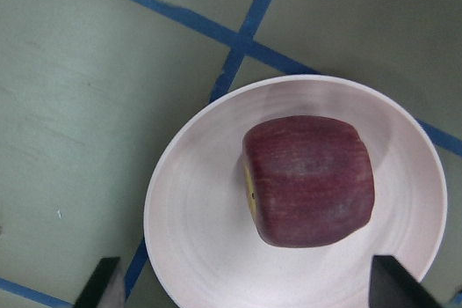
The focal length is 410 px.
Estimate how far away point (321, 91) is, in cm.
24.7
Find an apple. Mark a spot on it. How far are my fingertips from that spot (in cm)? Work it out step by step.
Where the fingertips would meet: at (244, 268), depth ≈ 15.9 cm
Apple: at (306, 163), depth ≈ 20.9 cm
Forward = object depth − fingertip depth = 20.9 − 15.9 = 5.0 cm
Right of the fingertips ≈ 3.5 cm
Down from the fingertips ≈ -4.1 cm
Distance = √(forward² + right² + down²) = √(5.0² + 3.5² + (-4.1)²) = 7.4 cm
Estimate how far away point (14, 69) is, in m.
0.258
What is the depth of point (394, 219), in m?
0.286
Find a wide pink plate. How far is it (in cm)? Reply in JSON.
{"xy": [257, 293], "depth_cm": 30.8}
